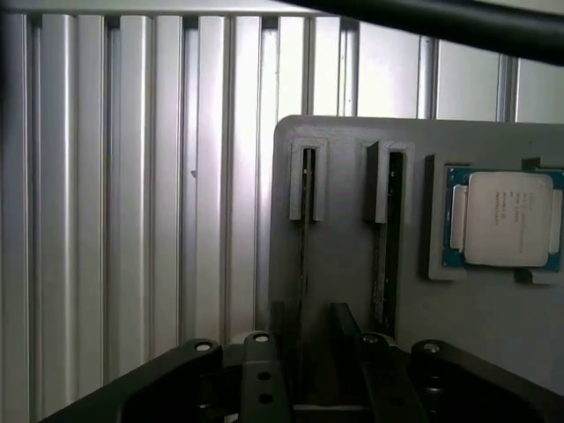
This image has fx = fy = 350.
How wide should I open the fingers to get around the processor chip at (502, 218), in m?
I'd say 0.039 metres.
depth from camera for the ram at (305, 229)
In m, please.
About 0.146 metres from the camera.
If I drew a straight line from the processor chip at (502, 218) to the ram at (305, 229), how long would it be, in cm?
Straight line: 8.9 centimetres.
